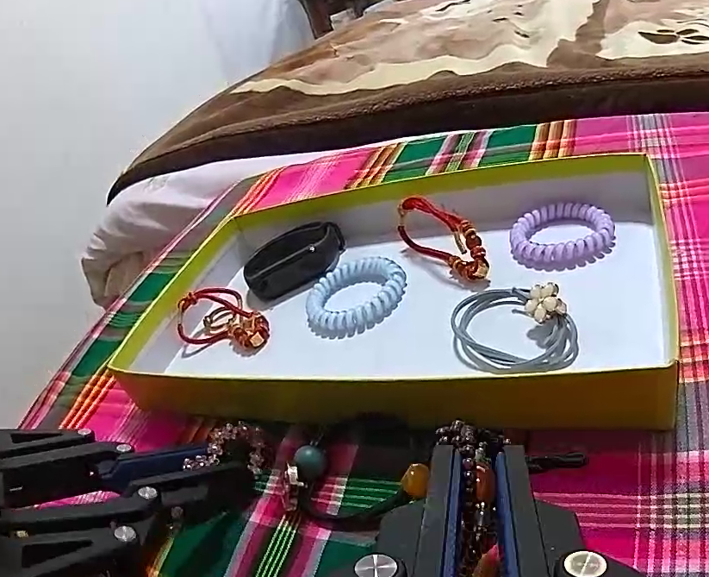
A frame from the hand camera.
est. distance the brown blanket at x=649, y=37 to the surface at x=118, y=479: 92.0 cm
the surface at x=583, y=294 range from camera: 22.0 cm
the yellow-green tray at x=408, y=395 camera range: 18.2 cm
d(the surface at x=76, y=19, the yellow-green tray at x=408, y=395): 180.5 cm
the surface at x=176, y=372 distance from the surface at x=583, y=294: 23.0 cm
